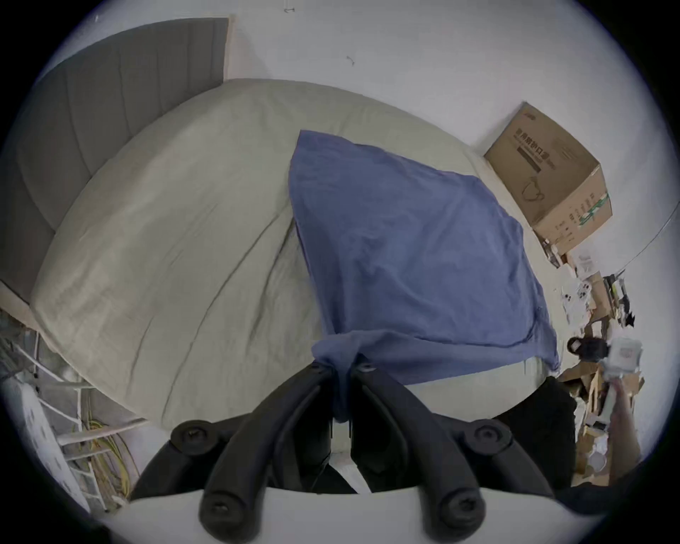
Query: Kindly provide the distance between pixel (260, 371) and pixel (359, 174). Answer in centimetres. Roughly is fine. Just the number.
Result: 33
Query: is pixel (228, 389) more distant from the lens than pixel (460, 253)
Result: nope
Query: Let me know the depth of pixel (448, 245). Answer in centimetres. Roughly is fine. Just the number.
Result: 31
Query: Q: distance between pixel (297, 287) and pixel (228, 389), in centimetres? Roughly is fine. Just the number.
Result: 12
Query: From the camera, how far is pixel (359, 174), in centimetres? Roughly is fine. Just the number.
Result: 33
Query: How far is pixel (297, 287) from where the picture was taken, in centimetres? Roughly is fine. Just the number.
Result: 21
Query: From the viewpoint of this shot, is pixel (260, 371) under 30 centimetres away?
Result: yep
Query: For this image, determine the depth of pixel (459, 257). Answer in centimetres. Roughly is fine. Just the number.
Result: 30
